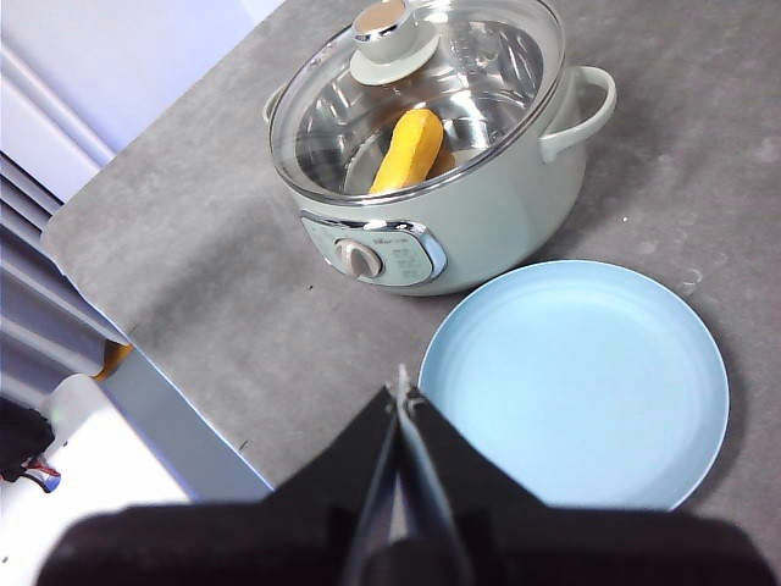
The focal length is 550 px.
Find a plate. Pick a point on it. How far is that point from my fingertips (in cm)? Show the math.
Where the fingertips would meet: at (399, 397), depth ≈ 13.4 cm
Plate: at (576, 371), depth ≈ 38.9 cm
Ahead = object depth - fingertip depth = 38.9 - 13.4 = 25.5 cm
Right of the fingertips ≈ 12.4 cm
Down from the fingertips ≈ 3.1 cm
Distance = √(ahead² + right² + down²) = √(25.5² + 12.4² + 3.1²) = 28.5 cm
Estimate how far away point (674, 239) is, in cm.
42.5
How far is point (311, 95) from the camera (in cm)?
48.0
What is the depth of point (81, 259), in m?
0.688
